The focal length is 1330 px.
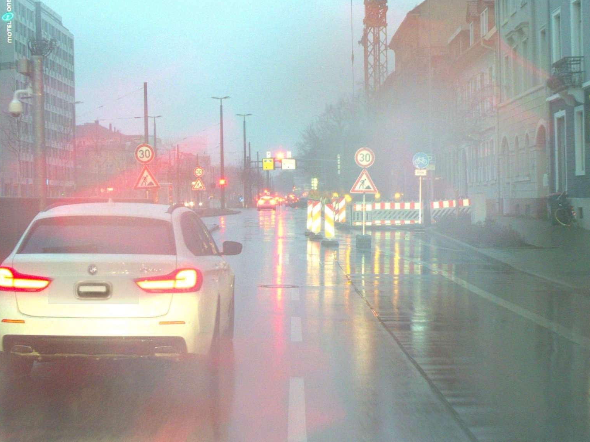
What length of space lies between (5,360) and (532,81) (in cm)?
4906

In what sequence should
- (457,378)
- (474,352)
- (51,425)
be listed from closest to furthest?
(51,425) < (457,378) < (474,352)

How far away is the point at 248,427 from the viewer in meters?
9.54

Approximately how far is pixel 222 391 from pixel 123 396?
2.33 ft

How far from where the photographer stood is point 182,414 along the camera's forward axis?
940 cm

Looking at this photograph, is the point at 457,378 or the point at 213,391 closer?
the point at 213,391

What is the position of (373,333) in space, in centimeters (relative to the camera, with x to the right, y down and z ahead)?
(237, 336, 3978)

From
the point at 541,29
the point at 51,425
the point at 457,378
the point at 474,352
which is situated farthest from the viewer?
the point at 541,29

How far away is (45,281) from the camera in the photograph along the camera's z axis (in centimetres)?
960

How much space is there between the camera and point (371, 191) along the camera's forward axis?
1935 inches

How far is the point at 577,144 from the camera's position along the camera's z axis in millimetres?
48800

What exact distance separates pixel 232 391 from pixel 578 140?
40909mm

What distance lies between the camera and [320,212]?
47.4 m

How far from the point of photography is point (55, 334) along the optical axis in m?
9.57

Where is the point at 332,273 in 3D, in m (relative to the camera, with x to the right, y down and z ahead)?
(1.26, 1.77, 44.77)

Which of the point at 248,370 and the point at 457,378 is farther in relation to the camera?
the point at 457,378

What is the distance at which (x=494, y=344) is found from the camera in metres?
48.5

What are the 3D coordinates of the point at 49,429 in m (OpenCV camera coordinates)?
(-1.77, 1.50, 9.55)

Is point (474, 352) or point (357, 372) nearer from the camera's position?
point (357, 372)

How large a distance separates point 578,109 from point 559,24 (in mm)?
5084

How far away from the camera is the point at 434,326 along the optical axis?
4902 cm

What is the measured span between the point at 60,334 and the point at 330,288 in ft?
116

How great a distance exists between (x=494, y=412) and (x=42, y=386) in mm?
40011
